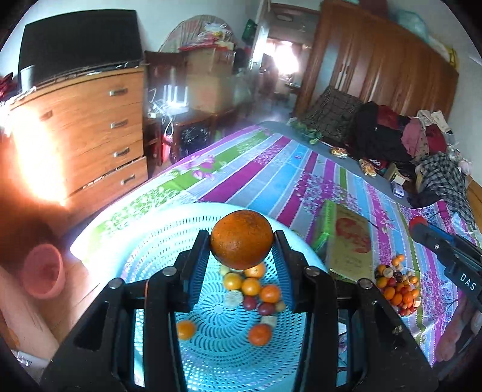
Which side of the wooden dresser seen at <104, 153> is the large orange seen at <241, 238> on in the image, left or right?
Answer:
right
Using the wooden dresser as the baseline, is the large orange seen at <241, 238> farther from the camera or closer to it?
Answer:
closer
Considering the gripper fingers open to 0.76 in, is the large orange seen at <241, 238> too wide to fit between them?
Answer:
yes
Hey, in this wrist-cam shot, is the large orange seen at <241, 238> down or up from the wooden dresser?
Answer:
down
